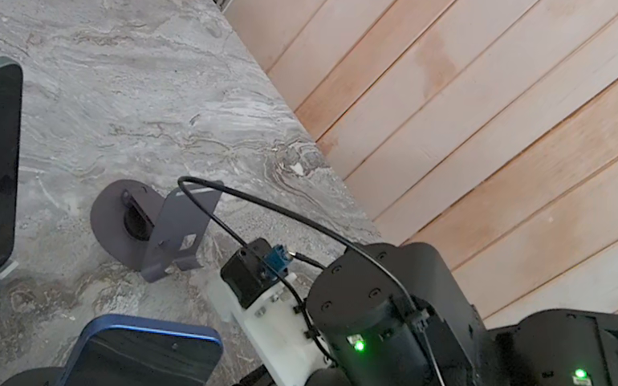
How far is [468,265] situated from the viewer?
0.753 metres

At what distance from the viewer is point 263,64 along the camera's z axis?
829 mm

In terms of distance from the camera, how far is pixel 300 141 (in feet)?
2.330

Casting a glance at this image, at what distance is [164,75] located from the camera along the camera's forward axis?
1.974ft

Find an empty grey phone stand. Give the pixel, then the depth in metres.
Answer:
(167, 225), 0.464 metres

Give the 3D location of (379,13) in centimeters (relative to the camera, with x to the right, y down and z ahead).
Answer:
(9.2, -22.8, 71.7)

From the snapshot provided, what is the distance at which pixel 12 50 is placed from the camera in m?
0.480

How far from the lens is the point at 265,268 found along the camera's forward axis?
35.6cm

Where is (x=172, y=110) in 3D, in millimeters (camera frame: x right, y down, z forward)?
(-151, -86, 581)

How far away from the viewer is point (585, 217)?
0.662 m

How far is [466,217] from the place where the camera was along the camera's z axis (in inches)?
28.92

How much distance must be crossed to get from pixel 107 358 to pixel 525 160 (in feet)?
1.873

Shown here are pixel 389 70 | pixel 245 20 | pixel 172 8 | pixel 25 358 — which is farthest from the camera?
pixel 245 20

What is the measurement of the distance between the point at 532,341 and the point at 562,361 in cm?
1.9

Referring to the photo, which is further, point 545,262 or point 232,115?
point 545,262

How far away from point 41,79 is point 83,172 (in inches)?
3.89

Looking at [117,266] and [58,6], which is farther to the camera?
[58,6]

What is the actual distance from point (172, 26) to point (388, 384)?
52.3 centimetres
